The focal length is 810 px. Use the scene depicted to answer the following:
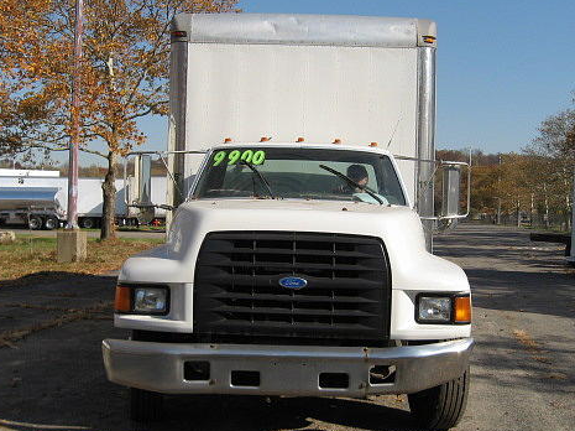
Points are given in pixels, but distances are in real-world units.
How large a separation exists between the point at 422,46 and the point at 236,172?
9.26 ft

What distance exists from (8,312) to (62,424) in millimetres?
5807

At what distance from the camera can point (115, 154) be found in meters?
30.3

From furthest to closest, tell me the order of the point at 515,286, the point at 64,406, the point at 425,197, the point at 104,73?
the point at 104,73
the point at 515,286
the point at 425,197
the point at 64,406

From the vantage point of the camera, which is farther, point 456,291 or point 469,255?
point 469,255

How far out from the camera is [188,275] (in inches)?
192

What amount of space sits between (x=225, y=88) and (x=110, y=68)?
21.1m

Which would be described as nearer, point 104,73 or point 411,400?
point 411,400

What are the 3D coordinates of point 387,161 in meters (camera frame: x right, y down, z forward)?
(0.85, -0.46, 6.89)

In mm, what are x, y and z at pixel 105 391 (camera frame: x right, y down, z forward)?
(-1452, 1408, 6446)

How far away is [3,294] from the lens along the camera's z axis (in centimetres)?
1306

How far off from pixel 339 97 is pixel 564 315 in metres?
6.46

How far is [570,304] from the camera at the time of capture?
14.3 metres

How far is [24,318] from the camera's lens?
33.9ft

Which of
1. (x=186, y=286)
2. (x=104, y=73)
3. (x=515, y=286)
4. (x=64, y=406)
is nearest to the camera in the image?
(x=186, y=286)

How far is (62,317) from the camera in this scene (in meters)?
10.5

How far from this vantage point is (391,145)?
8.16m

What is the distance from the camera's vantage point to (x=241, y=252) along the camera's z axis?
16.2 feet

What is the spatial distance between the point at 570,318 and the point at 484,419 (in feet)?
22.6

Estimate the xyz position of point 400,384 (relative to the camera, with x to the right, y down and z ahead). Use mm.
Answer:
(662, 993, 4763)

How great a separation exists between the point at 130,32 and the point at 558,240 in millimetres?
16362

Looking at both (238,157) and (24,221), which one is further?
(24,221)

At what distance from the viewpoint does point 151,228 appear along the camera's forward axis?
2125 inches
